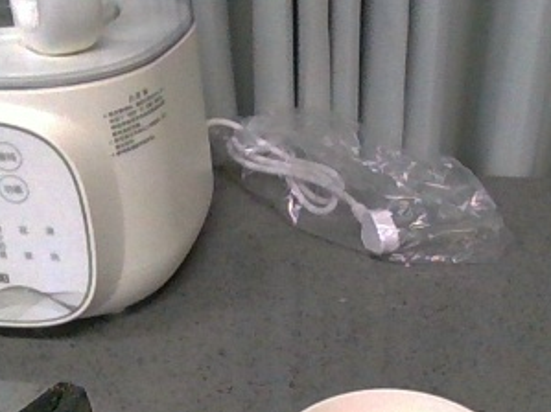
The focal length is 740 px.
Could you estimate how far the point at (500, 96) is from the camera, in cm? 65
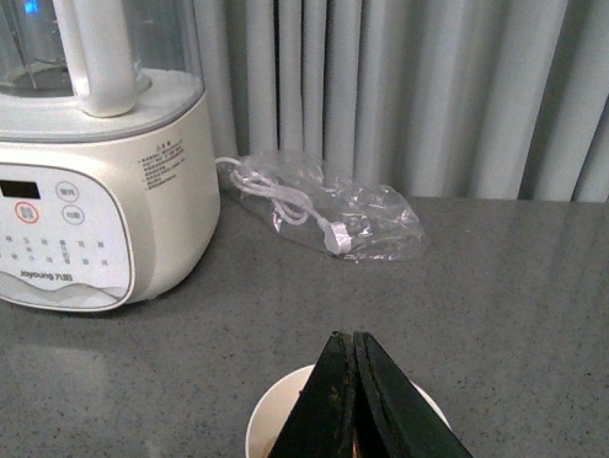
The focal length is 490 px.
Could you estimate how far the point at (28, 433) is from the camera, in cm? 33
